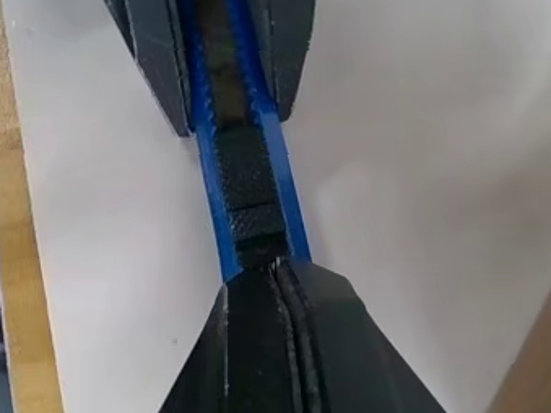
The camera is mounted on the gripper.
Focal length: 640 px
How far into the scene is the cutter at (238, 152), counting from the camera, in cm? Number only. 10.7
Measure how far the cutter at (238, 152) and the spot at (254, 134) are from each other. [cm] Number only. 0.4
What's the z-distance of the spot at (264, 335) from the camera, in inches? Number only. 2.7
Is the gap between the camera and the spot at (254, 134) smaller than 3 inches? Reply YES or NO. NO
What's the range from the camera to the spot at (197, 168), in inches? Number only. 4.3
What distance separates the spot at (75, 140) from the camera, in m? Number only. 0.110
